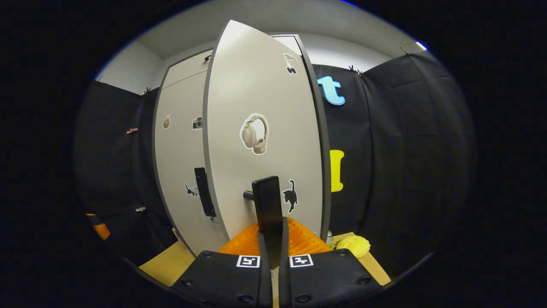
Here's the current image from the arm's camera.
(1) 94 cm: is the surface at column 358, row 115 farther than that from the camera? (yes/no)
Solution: No
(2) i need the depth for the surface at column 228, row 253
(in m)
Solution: That's 0.071 m.
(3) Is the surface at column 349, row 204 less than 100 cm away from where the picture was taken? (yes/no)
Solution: Yes
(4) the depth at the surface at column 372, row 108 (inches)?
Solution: The camera is 22.0 in from the surface at column 372, row 108.
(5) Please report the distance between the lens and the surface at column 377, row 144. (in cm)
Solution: That's 59.0 cm.
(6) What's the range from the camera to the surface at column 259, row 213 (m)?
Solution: I'd say 0.104 m.
